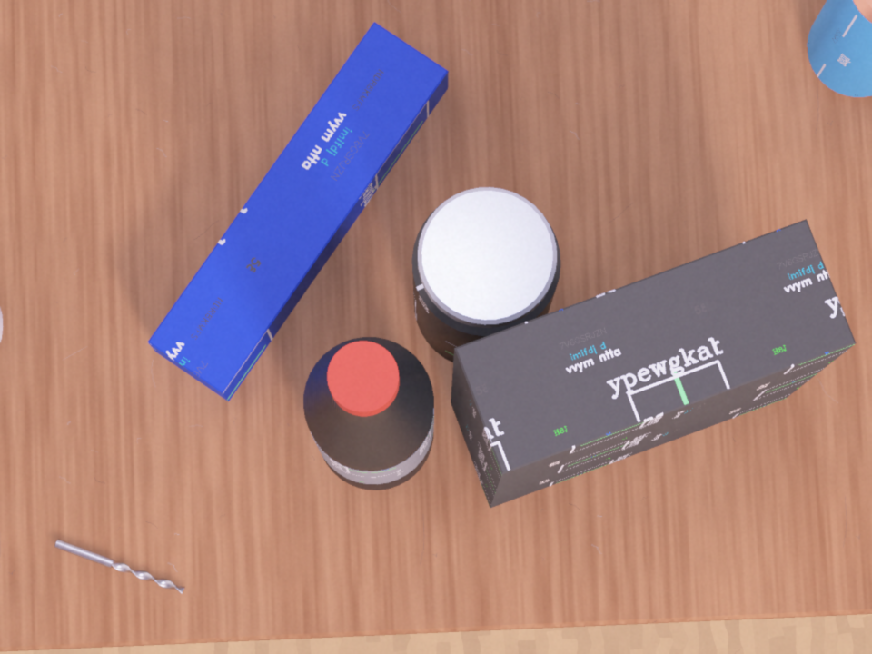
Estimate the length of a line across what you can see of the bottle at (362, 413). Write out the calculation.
Physical size ≈ 5.9 cm
Opposite edges: (304, 413), (433, 413)
Size in the image = 433 − 304 = 129 px
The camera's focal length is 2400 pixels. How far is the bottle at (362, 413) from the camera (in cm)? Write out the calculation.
Depth = focal length × physical size / size in the image = 2400 × 5.9 / 129 = 109.8 cm
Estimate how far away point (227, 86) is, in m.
1.261
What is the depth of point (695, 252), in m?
1.248
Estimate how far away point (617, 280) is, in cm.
124.6
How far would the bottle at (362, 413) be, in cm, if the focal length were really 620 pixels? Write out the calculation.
Depth = focal length × physical size / size in the image = 620 × 5.9 / 129 = 28.4 cm
